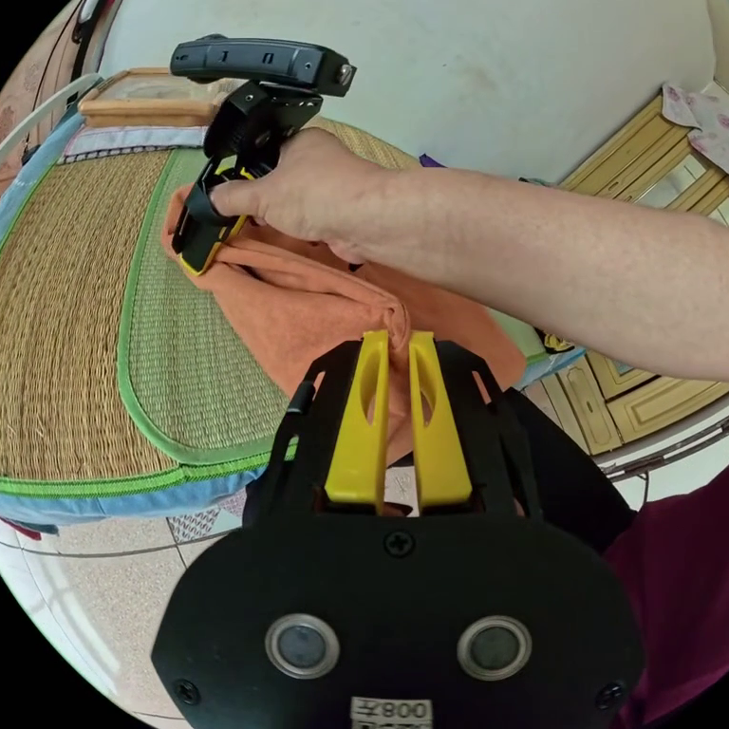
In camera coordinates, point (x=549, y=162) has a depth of 1.59 meters.
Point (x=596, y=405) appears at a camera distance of 2.07 meters.
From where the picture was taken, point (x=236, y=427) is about 0.35 meters away.
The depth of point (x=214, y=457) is 0.32 meters.
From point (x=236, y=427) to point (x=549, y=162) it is 2.93 meters.
